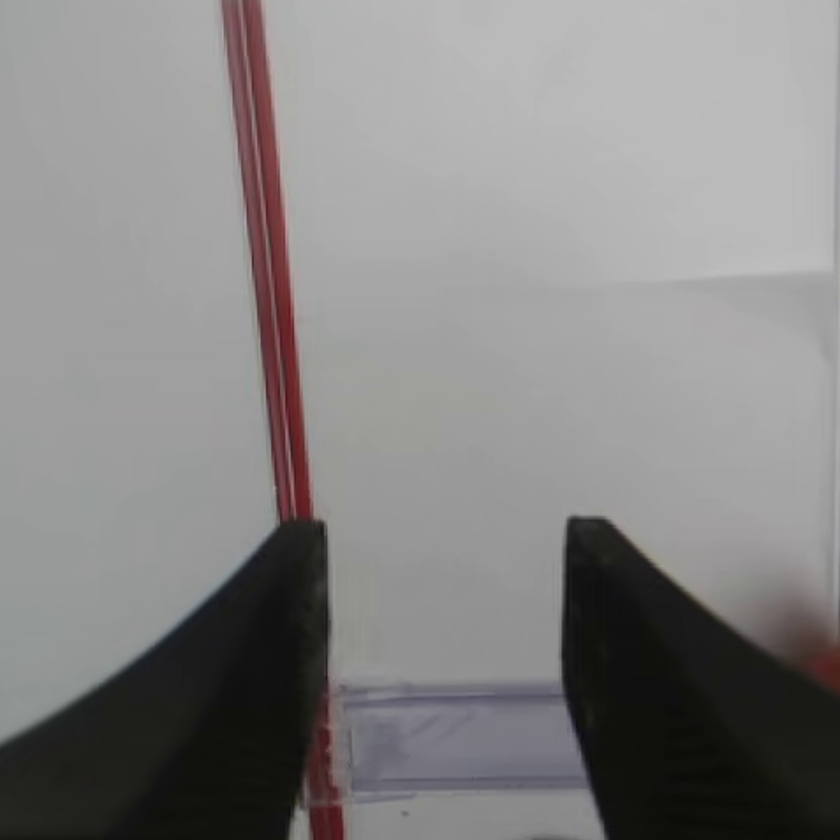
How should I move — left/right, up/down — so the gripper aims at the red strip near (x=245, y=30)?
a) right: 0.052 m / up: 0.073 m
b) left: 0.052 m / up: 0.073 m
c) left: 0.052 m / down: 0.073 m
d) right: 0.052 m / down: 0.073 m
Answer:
b) left: 0.052 m / up: 0.073 m
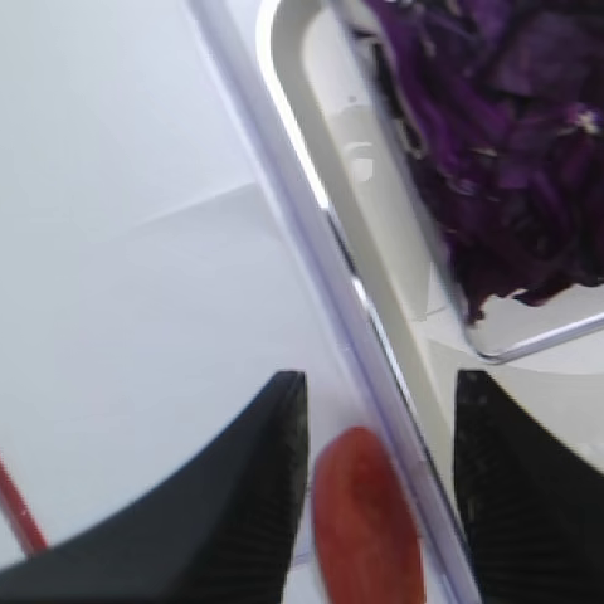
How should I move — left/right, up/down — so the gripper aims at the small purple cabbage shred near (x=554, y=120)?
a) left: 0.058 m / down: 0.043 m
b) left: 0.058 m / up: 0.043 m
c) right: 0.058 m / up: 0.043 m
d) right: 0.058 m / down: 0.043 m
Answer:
c) right: 0.058 m / up: 0.043 m
